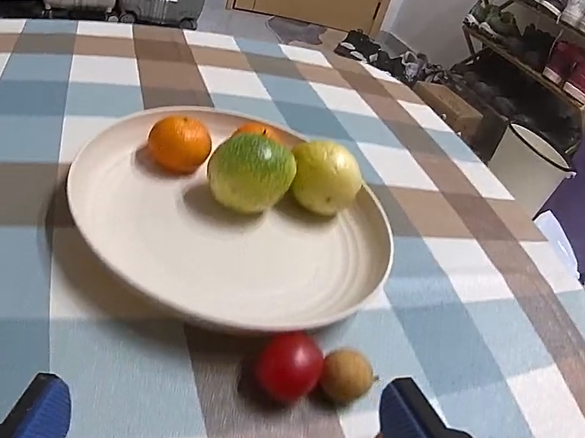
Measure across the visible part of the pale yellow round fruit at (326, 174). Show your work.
Real span ≈ 4.9 cm
Opposite edges: (324, 217), (329, 140)
Span in pixels = √((329 − 324)² + (217 − 140)²) = 77 px
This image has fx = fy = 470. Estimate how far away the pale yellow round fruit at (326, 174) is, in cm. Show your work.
Depth = focal length × real span / span in pixels = 470 × 4.9 / 77 = 29.9 cm
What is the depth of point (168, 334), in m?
0.216
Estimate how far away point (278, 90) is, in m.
0.455
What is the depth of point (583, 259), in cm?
111.4
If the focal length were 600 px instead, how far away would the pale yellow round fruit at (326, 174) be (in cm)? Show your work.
Depth = focal length × real span / span in pixels = 600 × 4.9 / 77 = 38.2 cm
